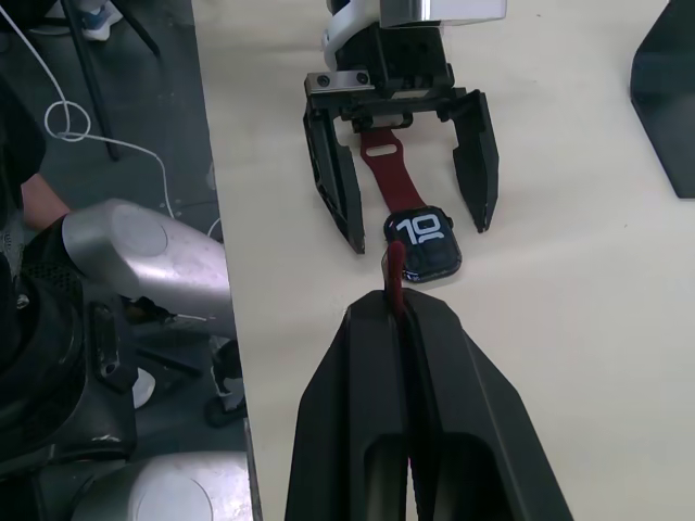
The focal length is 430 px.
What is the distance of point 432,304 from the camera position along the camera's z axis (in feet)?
0.263

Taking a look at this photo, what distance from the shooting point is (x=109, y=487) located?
289mm

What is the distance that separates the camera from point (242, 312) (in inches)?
8.18

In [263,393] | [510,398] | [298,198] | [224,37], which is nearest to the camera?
[510,398]

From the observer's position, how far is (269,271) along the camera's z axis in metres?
0.220

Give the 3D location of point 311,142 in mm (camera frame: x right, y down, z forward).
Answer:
(-17, -57, 213)

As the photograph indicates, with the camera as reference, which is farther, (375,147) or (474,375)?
(375,147)

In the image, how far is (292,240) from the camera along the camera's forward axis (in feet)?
0.755

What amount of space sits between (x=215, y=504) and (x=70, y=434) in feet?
0.346

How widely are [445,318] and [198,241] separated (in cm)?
38.3

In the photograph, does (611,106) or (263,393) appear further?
(611,106)

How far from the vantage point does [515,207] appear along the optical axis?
0.787 feet

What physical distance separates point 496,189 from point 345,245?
84mm

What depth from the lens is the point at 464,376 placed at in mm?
65

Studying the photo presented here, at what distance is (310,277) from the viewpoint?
21.9cm

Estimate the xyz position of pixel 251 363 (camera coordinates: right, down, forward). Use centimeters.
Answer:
(-4.3, 4.7, 19.6)

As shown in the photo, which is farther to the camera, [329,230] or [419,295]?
[329,230]

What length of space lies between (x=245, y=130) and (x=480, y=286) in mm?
168

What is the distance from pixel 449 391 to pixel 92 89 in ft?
3.861

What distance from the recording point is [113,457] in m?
0.290

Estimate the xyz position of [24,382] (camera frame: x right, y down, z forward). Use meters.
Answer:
(-0.185, 0.071, 0.247)

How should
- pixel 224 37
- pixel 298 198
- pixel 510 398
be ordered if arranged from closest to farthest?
1. pixel 510 398
2. pixel 298 198
3. pixel 224 37

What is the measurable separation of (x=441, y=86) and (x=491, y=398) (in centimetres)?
18.4
